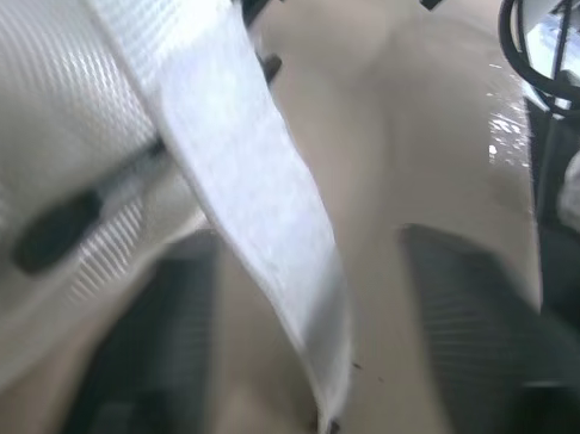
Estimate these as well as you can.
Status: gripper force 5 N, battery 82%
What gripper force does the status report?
5 N
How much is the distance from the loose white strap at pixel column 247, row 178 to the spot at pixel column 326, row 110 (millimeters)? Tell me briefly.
They're about 139 millimeters apart.
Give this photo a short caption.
White strap hanging near gripper fingers
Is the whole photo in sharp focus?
No, much of it is blurry
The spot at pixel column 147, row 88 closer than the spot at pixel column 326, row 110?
Yes.
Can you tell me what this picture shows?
A white strap runs down the middle of the view over a beige surface, with blurry dark gripper fingers at the bottom, pale ribbed material on the left and a black cable at the upper right.
